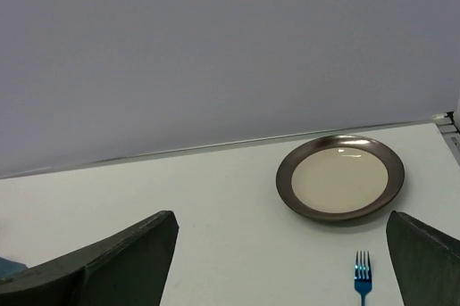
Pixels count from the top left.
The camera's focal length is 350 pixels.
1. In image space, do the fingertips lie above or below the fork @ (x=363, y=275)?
Above.
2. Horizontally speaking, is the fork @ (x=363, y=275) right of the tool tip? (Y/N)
Y.
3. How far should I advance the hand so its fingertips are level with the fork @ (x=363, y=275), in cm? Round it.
13
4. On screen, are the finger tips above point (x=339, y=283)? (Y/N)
Y.
